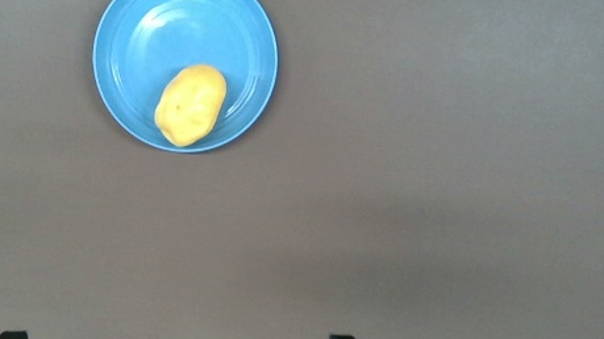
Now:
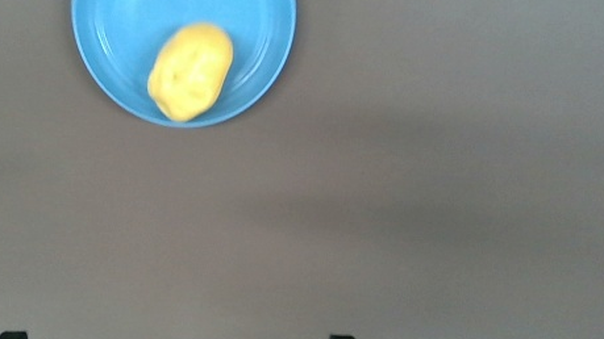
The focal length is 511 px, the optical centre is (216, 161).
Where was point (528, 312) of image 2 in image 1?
[497, 325]
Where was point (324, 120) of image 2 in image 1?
[304, 148]
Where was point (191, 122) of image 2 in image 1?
[191, 148]
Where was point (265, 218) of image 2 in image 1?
[255, 236]
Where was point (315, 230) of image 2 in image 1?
[300, 247]
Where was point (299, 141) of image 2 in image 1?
[284, 166]
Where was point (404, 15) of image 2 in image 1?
[367, 59]
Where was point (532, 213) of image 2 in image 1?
[490, 231]
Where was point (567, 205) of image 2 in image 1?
[520, 223]
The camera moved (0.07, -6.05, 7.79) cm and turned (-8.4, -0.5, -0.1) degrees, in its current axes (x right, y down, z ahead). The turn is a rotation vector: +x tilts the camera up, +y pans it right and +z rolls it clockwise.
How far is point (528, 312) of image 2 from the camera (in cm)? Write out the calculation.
In image 1: (497, 325)
Lens distortion: small
Corrected for the turn = (497, 325) rotated by (8.4, 0.5, 0.1) degrees = (493, 247)
Shift in y = 247 − 312 = -65 px
Pixels from centre = 247 − 161 = 86 px
Depth = (focal length × move down − pixels from centre × move ahead) / shift = (511 × (-6.05) − 86 × 7.79) / (-65) = (-3091.55 − 669.94) / (-65) = -3761.49 / (-65) = 57.9 cm
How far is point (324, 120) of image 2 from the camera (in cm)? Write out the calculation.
In image 1: (304, 148)
Lens distortion: small
Corrected for the turn = (304, 148) rotated by (8.4, 0.5, 0.1) degrees = (310, 72)
Shift in y = 72 − 120 = -48 px
Pixels from centre = 72 − 161 = -89 px
Depth = (focal length × move down − pixels from centre × move ahead) / shift = (511 × (-6.05) − (-89) × 7.79) / (-48) = (-3091.55 − (-693.31)) / (-48) = -2398.24 / (-48) = 50.0 cm
